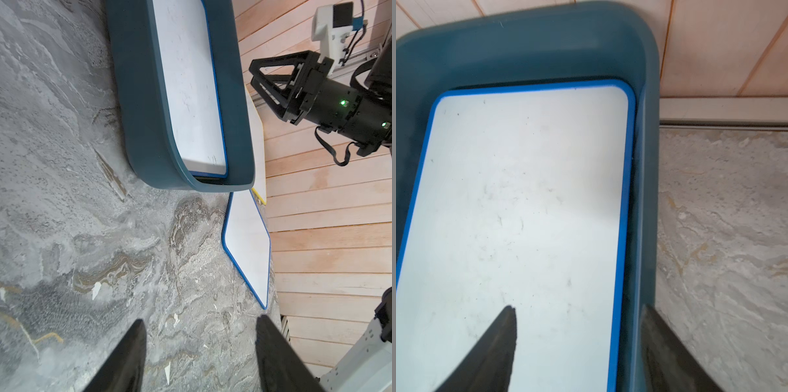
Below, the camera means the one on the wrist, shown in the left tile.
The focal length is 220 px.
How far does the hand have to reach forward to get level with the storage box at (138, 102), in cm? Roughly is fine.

The storage box at (138, 102): 14 cm.

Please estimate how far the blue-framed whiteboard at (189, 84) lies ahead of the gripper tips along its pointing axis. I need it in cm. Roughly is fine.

Looks like 28 cm.

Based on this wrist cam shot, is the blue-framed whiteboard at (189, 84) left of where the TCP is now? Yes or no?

Yes

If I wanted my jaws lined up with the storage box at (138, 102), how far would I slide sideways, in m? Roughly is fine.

0.05 m left, roughly.

